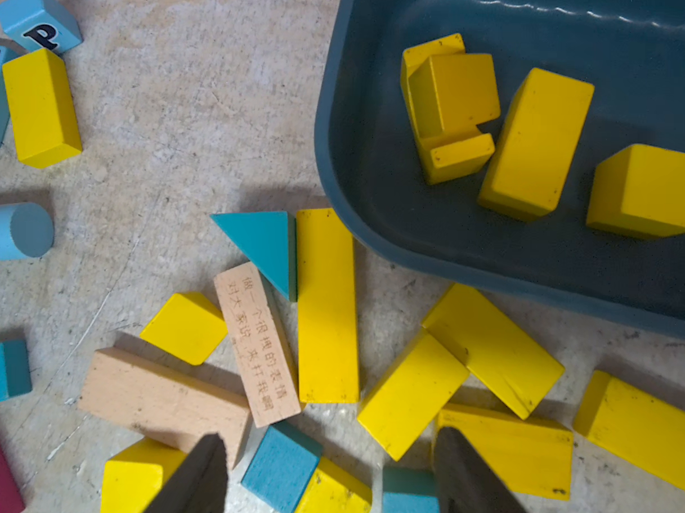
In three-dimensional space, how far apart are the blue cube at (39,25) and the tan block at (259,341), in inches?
8.4 in.
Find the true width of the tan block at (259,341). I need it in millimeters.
26 mm.
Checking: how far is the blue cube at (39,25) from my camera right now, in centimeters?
21.8 cm.
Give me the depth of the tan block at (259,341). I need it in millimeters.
191 mm.
